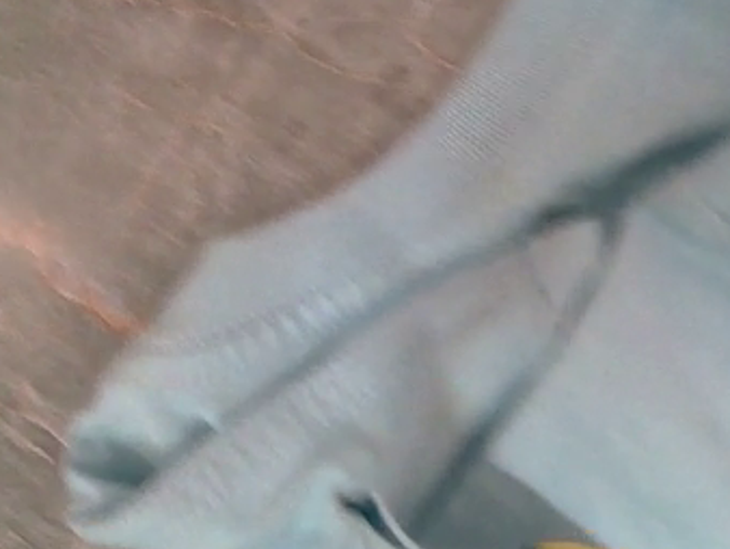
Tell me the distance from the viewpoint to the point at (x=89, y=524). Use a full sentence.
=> The photo places the point at (x=89, y=524) at a depth of 18.0 cm.
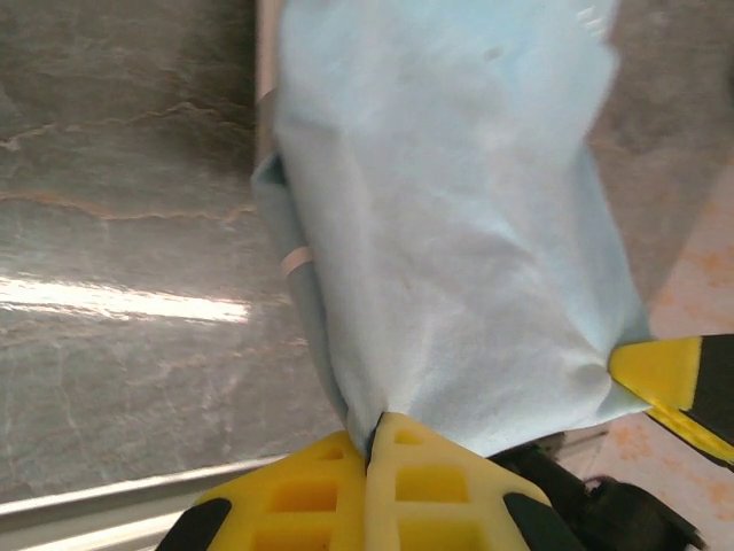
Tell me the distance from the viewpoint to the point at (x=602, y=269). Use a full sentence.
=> The photo places the point at (x=602, y=269) at a depth of 22.3 cm.
